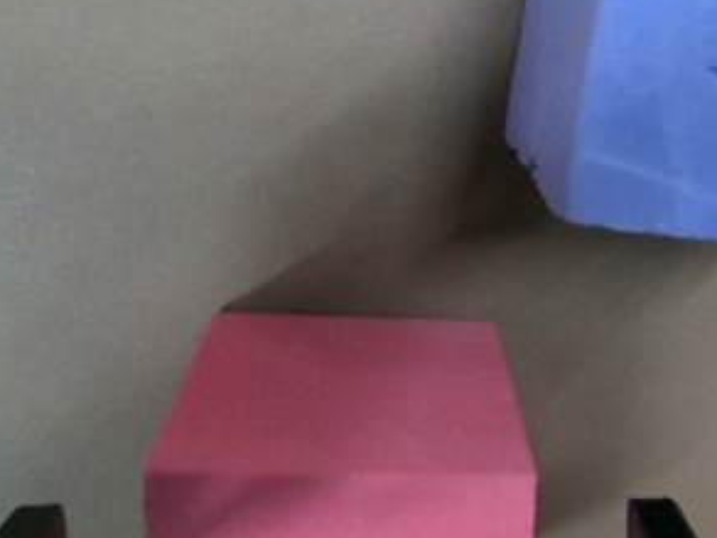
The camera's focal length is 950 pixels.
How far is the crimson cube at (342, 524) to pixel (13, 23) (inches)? 4.4
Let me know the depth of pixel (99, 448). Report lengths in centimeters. 20.9
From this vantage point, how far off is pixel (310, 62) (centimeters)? 18.2
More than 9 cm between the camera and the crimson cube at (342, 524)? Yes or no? yes
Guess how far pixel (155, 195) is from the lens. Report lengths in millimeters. 191
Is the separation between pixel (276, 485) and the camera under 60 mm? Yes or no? no
